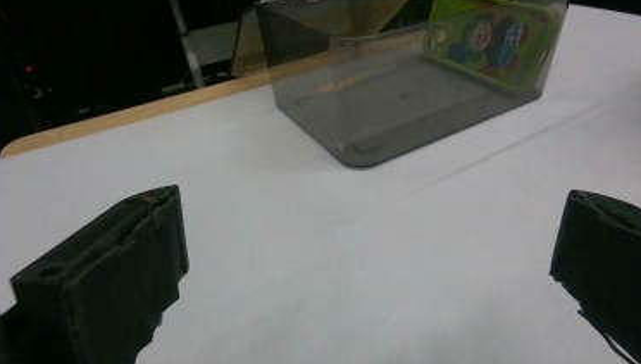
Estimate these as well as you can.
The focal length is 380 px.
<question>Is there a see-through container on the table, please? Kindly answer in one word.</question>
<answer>Yes</answer>
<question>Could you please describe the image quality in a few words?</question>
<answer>Slightly blurry and grainy</answer>
<question>Going by depth from the camera, is the box at (374, 111) the nearer one relative to pixel (522, 242)? Yes or no?</question>
<answer>No</answer>
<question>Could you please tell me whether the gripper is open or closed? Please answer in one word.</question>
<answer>Open</answer>
